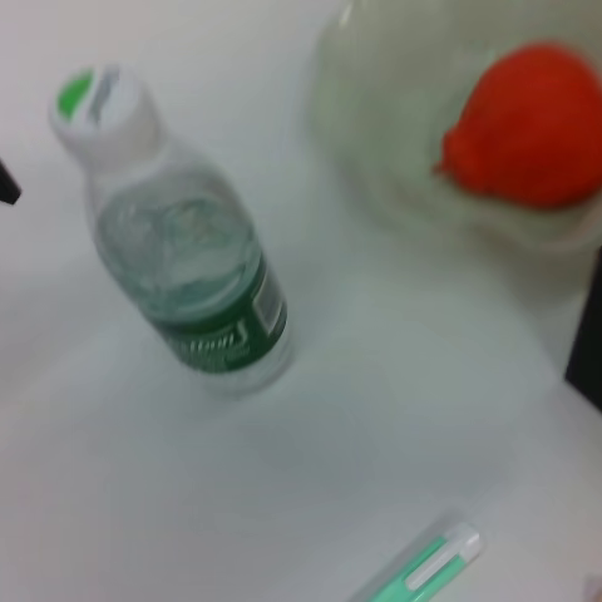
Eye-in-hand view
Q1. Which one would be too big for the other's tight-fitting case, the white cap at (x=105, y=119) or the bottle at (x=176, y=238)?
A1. The bottle

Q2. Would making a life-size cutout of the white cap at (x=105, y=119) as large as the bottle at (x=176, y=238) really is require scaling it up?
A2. Yes

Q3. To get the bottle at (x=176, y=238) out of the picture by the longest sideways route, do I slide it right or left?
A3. Right

